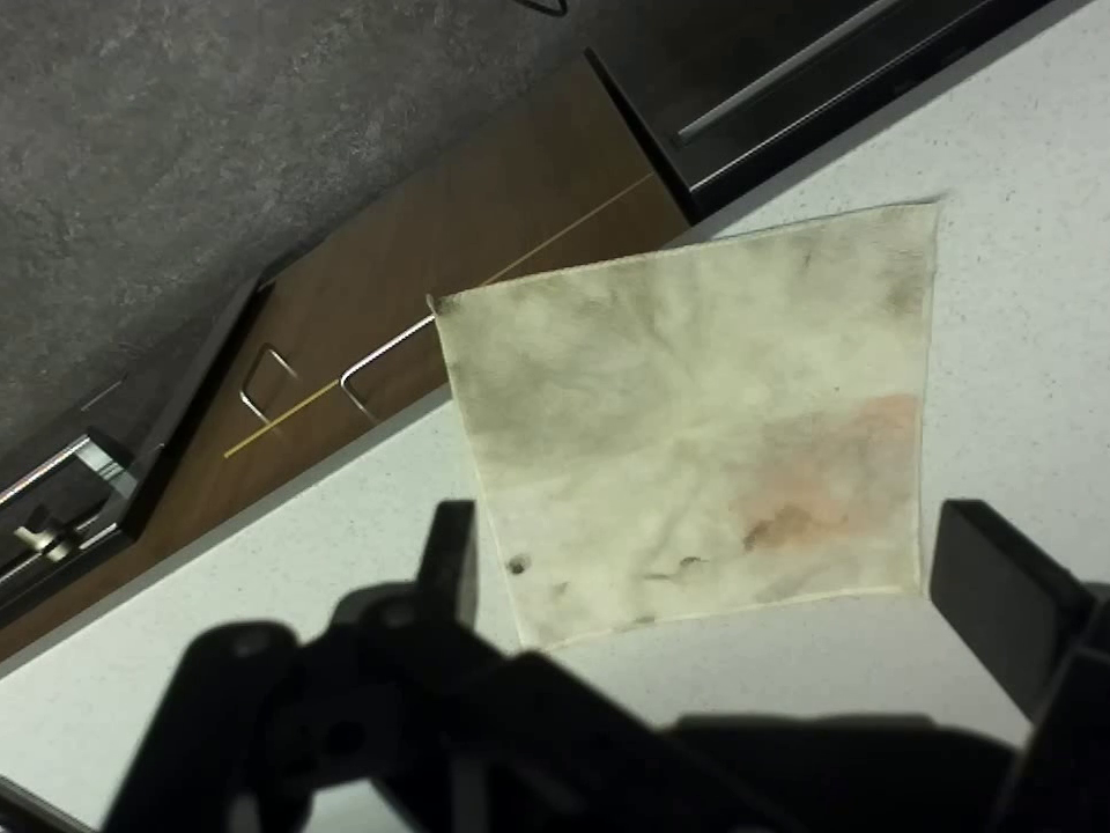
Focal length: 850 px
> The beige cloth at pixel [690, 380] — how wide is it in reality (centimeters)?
28.8
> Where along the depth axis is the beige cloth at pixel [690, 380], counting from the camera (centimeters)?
52.7
